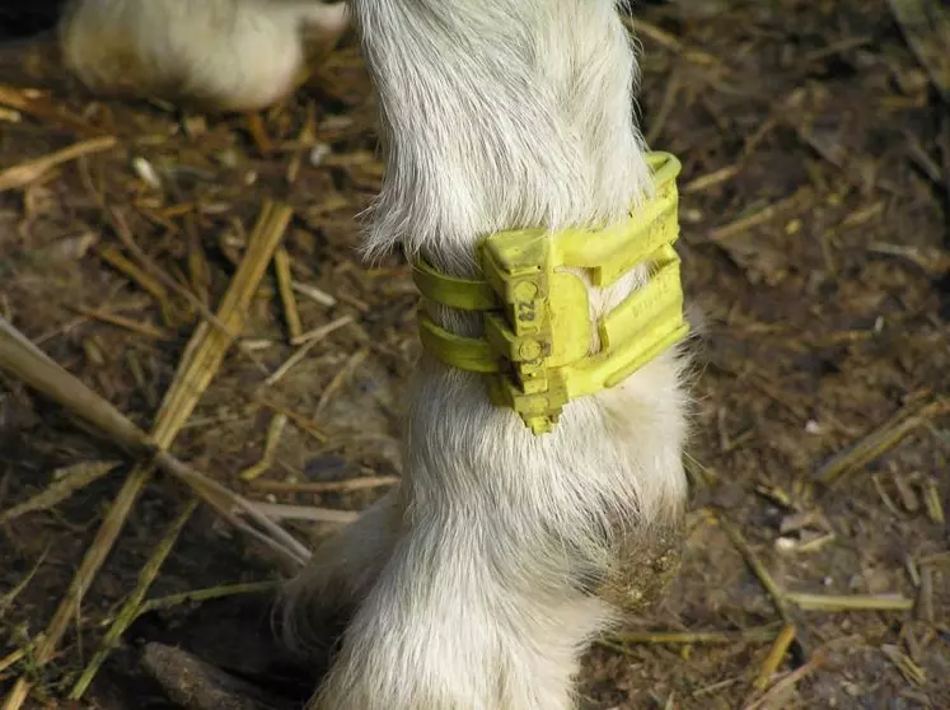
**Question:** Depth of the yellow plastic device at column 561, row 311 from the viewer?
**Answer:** 14.4 in

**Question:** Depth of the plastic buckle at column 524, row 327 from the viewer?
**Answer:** 14.2 in

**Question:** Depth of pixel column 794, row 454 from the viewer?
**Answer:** 21.1 in

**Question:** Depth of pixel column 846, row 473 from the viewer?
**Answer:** 20.8 in

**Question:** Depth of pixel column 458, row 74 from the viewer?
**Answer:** 14.3 in

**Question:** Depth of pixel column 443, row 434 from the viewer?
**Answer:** 15.4 in

